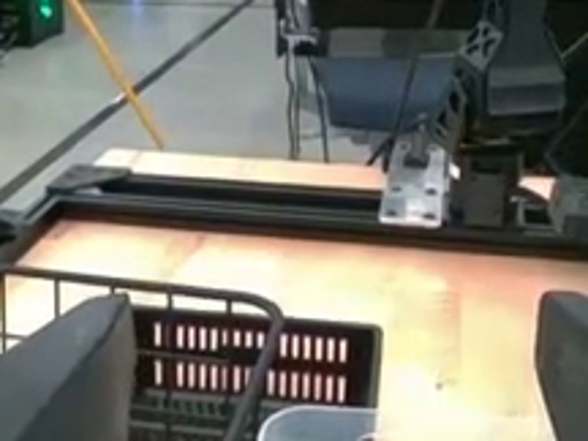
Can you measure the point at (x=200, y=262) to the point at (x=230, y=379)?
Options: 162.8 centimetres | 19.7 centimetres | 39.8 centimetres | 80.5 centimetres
19.7 centimetres

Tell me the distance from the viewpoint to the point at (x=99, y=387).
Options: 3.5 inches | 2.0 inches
3.5 inches

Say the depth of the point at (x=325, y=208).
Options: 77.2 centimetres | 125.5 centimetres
77.2 centimetres

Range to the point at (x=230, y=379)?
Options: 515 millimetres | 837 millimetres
515 millimetres

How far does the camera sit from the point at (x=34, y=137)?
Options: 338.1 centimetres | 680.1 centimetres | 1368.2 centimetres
338.1 centimetres

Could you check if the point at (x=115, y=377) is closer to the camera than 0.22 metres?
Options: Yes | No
Yes

